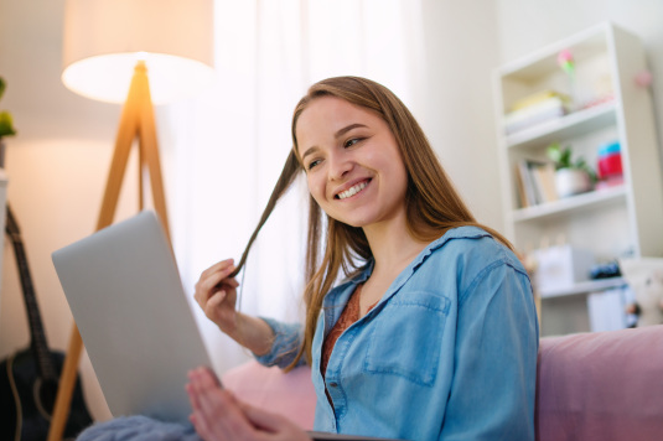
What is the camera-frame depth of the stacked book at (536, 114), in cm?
285.9
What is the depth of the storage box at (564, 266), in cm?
267.8
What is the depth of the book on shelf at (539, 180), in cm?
289.8
